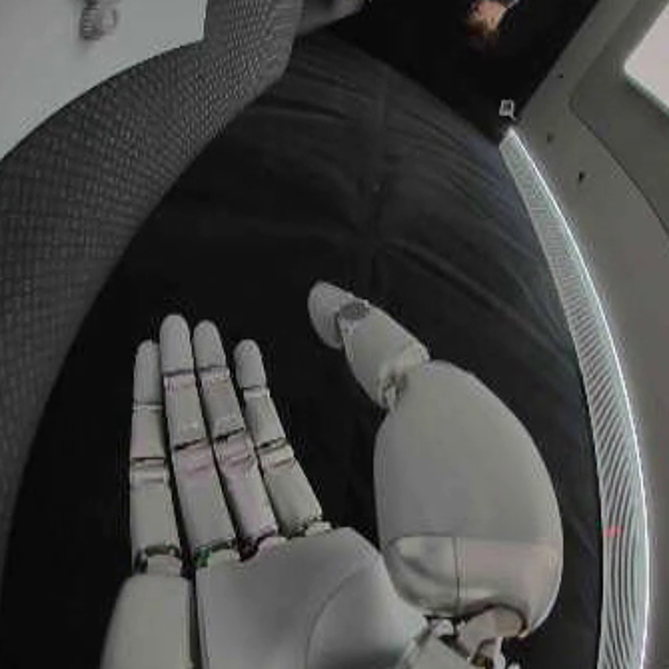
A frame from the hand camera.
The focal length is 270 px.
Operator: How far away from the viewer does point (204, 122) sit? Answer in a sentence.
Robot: It's 0.311m away.
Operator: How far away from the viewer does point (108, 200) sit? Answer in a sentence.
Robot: It's 0.181m away.
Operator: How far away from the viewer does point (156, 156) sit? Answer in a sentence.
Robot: It's 0.234m away.
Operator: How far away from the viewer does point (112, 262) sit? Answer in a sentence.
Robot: It's 0.214m away.
